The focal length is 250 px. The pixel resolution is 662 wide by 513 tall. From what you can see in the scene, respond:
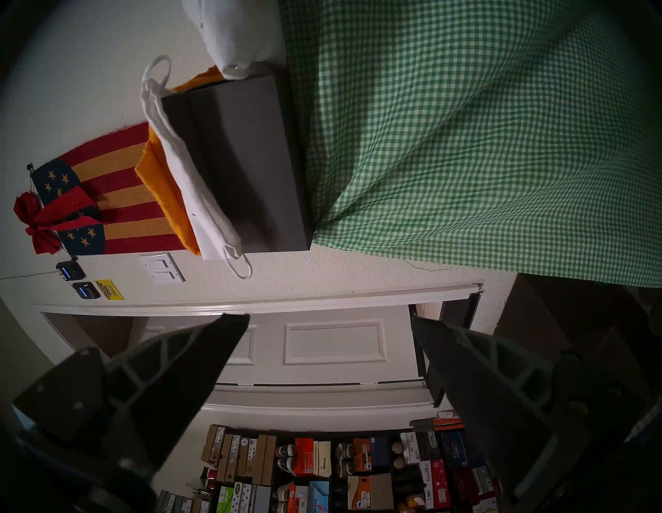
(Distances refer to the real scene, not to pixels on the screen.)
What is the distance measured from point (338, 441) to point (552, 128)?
70.61 inches

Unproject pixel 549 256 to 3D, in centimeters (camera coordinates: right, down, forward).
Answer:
(23.9, 0.1, 24.1)

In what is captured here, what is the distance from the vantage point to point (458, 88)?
7.06 inches

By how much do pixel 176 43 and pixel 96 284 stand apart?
0.883 m

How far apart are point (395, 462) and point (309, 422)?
1.830 ft

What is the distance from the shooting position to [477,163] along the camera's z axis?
217mm

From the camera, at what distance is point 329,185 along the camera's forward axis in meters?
0.238

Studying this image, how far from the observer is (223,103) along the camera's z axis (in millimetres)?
179

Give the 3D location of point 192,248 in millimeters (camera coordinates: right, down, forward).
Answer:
(-161, -8, 286)

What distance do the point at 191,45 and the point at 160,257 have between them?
573 millimetres

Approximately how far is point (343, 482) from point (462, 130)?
5.817 feet

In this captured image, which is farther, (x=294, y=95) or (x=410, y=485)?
(x=410, y=485)

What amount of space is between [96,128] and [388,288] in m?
0.910

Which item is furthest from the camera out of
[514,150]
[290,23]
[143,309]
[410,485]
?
[410,485]

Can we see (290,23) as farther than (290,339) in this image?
No

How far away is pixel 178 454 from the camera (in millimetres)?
1520

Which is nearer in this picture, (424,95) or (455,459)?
(424,95)

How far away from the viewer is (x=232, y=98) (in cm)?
17.7

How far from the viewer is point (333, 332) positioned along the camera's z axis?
1511mm

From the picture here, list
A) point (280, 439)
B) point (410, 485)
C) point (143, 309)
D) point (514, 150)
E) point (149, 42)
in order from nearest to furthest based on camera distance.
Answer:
point (514, 150) < point (149, 42) < point (143, 309) < point (410, 485) < point (280, 439)

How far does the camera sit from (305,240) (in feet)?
0.827

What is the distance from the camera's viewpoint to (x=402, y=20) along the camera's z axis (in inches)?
6.54

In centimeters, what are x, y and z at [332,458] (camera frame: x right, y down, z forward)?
(2.2, 122.5, 137.1)
